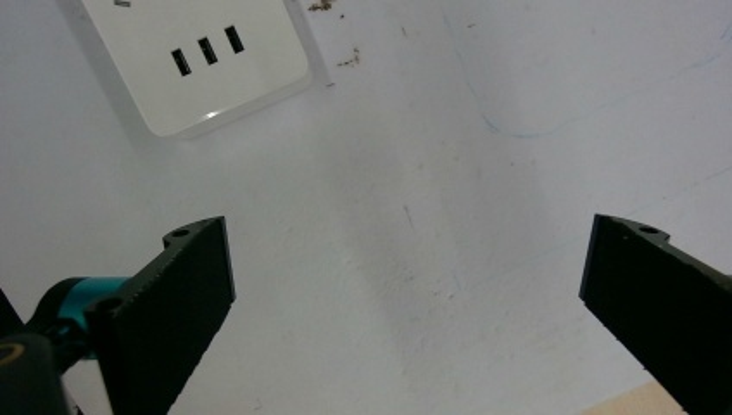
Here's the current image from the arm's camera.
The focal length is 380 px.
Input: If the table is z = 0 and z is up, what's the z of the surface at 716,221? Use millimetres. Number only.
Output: 0
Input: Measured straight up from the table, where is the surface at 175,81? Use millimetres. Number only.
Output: 29
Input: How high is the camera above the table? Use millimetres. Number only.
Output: 222
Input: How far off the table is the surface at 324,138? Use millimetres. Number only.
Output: 0
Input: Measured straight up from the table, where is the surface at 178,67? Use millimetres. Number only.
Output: 29
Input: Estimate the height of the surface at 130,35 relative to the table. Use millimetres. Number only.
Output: 29
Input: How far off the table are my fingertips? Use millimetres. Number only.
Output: 113
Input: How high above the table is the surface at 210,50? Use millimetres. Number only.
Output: 29
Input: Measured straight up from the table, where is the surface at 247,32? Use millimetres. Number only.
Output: 29
